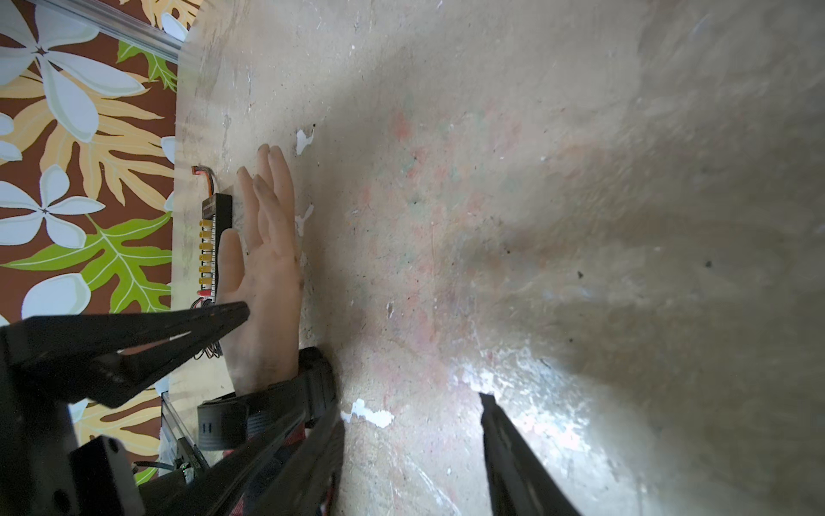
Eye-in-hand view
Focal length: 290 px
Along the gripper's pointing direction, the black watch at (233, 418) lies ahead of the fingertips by 4.8 centimeters.
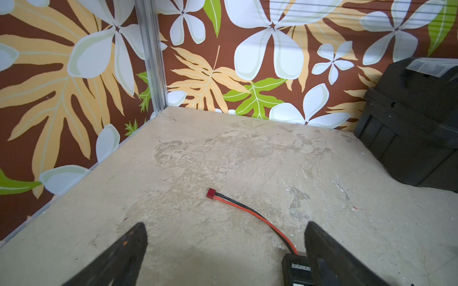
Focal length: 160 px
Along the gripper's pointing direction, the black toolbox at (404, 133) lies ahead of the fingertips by 20.4 centimeters.
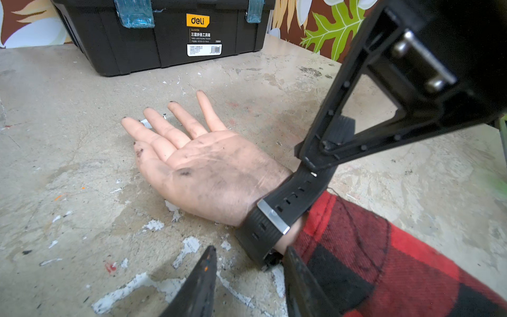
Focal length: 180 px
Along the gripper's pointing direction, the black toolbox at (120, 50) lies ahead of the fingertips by 25.9 centimeters.
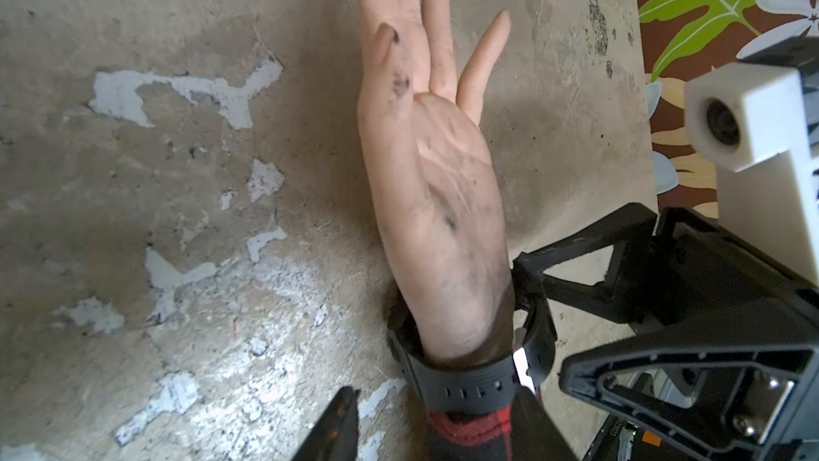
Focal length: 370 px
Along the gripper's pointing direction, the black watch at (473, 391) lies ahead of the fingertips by 3.9 centimeters.
